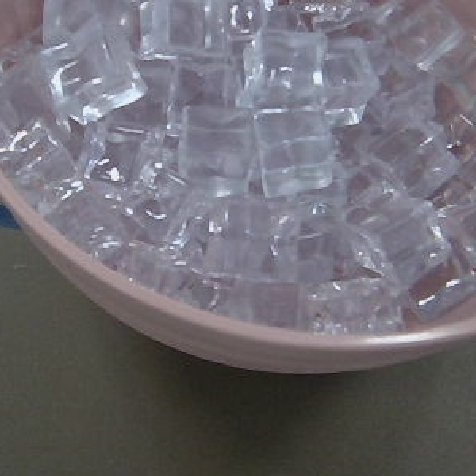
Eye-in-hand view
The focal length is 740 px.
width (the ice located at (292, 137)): 2.2 centimeters.
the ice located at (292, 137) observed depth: 22.3 centimeters.
